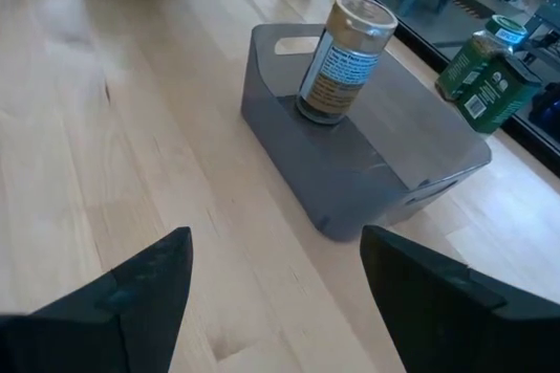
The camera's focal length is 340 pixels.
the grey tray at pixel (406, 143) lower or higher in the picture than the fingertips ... Higher
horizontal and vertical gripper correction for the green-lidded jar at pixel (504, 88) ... 29.7 centimeters to the right, 2.1 centimeters up
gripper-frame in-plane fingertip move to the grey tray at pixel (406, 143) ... 14.2 centimeters to the right, 2.4 centimeters down
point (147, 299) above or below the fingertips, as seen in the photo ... Below
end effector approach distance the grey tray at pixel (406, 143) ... 23.4 centimeters
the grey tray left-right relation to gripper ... Right
